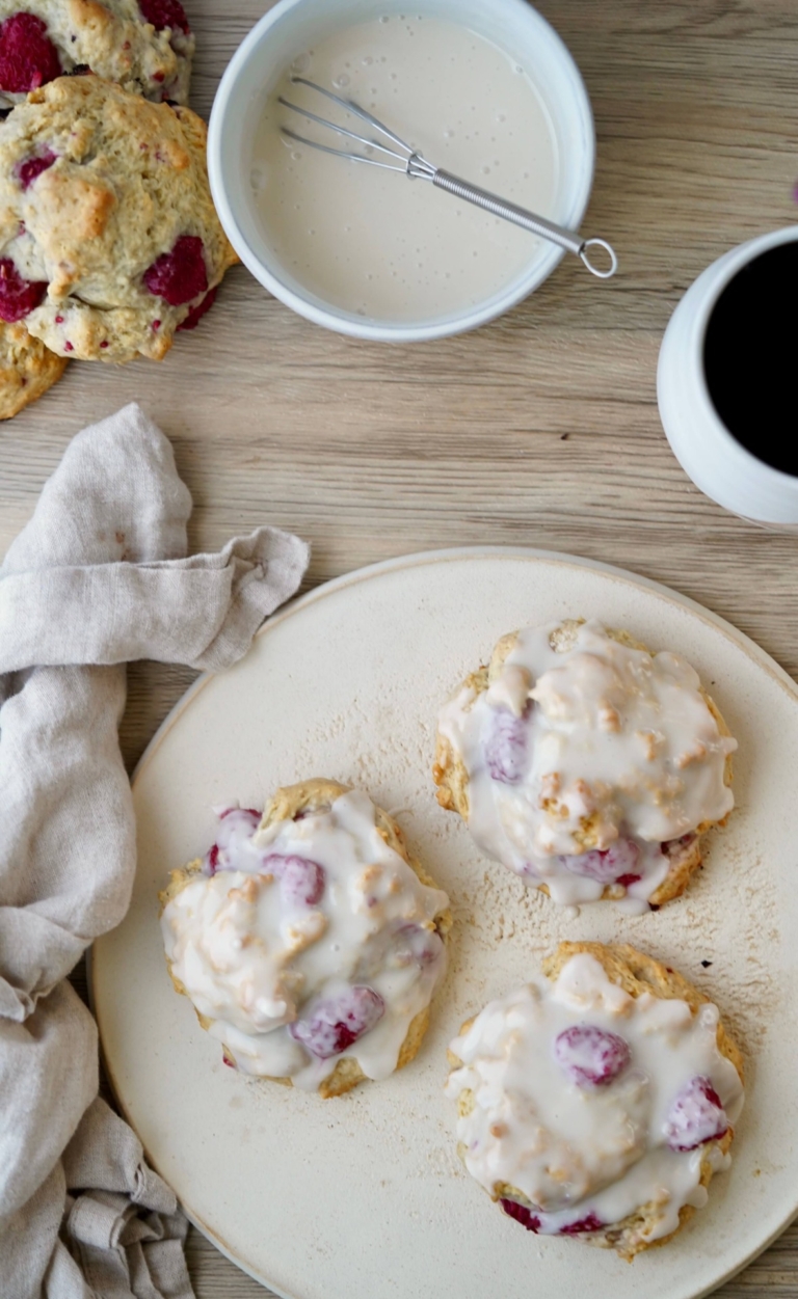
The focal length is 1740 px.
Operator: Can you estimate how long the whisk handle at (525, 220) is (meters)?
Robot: close to 0.054 meters
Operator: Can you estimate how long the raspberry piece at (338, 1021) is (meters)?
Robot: close to 0.025 meters
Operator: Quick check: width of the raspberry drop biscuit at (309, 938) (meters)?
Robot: 0.079 meters, roughly.
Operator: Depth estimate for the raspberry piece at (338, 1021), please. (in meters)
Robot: Looks like 0.478 meters.
